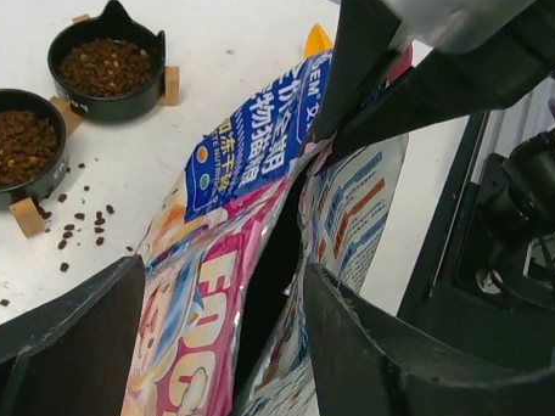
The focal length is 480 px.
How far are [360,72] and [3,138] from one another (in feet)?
1.324

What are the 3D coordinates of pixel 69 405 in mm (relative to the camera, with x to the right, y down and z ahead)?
(-39, 37, 86)

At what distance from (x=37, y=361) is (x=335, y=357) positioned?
0.056 metres

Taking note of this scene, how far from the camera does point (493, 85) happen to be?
132 millimetres

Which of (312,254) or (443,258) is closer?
(312,254)

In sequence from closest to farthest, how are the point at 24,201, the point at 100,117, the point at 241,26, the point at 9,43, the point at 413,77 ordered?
the point at 413,77 → the point at 24,201 → the point at 100,117 → the point at 9,43 → the point at 241,26

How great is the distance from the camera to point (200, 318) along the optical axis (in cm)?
18.3

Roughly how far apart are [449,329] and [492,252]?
0.105m

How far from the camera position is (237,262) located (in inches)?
7.00

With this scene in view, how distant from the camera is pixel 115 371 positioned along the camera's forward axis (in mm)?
117

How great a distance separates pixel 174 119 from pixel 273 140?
1.035 ft

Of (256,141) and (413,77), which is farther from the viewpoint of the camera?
(256,141)

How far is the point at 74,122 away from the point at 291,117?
13.57 inches

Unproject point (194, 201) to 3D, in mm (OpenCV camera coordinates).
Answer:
(-57, -5, 325)

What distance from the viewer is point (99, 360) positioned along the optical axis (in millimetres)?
104

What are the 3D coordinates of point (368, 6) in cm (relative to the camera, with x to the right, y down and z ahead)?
(2.6, -5.7, 13.9)

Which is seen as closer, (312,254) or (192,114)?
(312,254)

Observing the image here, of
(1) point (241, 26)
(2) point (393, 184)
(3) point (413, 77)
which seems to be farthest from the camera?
(1) point (241, 26)

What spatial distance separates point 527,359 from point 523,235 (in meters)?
0.128

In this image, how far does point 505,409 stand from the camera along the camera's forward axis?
0.043 m

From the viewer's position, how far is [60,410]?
81mm

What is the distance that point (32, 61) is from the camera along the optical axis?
557 mm

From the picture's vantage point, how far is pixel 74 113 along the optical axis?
20.08 inches
